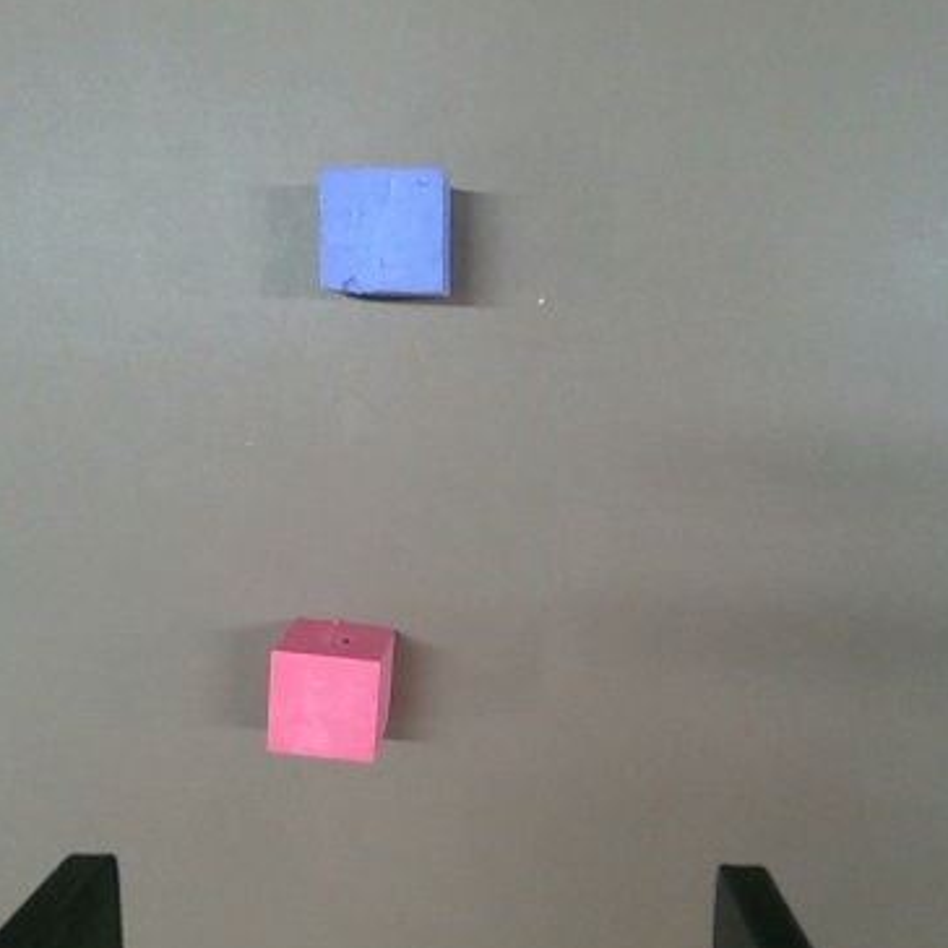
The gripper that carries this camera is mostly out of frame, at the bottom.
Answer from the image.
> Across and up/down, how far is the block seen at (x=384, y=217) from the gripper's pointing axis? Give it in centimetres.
left 3.9 / up 19.1
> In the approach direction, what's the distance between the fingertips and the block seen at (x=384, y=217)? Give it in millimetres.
349
